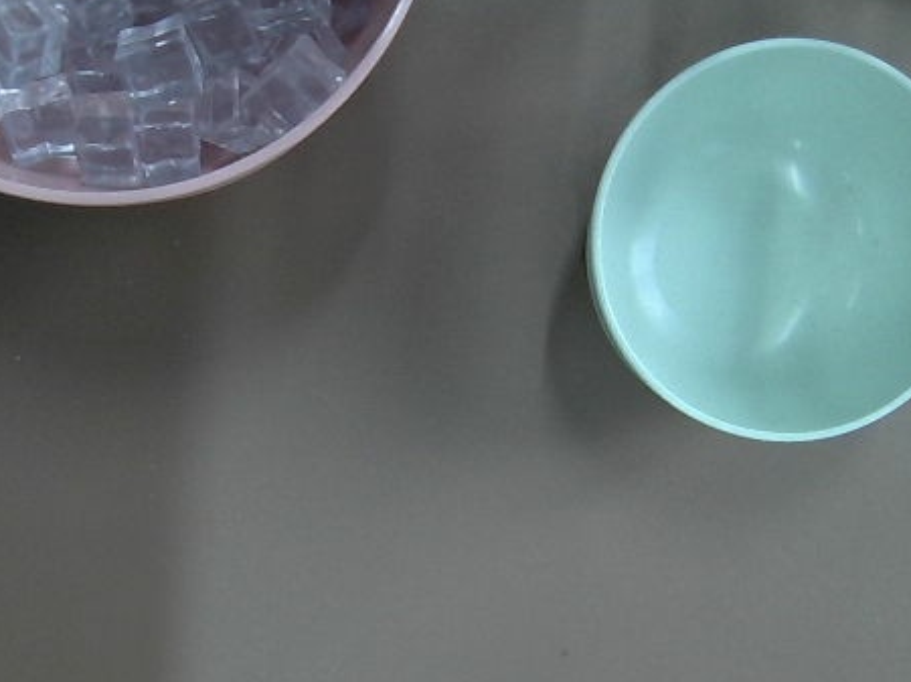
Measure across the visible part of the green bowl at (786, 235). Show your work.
True size ≈ 13.4 cm
Opposite edges: (699, 419), (878, 61)
Size in pixels = √((878 - 699)² + (419 - 61)²) = 400 px
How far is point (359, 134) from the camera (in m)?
0.362
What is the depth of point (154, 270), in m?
0.362
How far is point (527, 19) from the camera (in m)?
0.363
